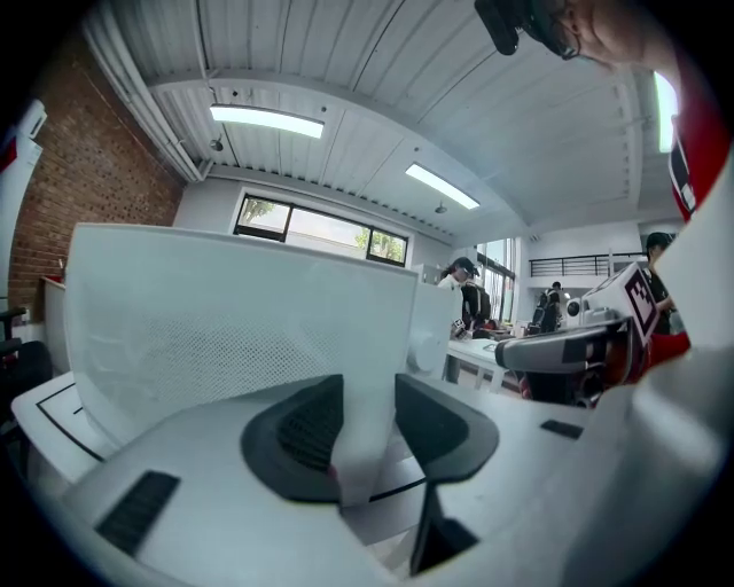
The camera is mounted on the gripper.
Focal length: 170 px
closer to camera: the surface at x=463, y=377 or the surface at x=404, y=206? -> The surface at x=463, y=377.
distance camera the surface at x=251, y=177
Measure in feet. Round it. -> Approximately 7 feet.
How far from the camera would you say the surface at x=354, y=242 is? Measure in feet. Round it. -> Approximately 11 feet.
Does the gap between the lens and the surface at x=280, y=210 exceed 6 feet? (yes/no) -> Yes.
